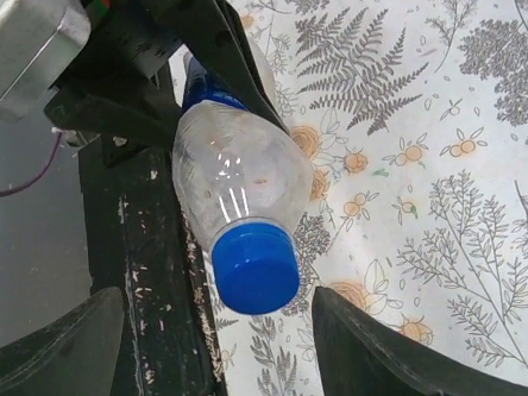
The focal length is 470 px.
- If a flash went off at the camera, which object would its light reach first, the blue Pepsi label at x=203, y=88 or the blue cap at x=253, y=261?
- the blue cap
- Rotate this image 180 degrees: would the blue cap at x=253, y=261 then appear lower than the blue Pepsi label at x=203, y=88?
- no
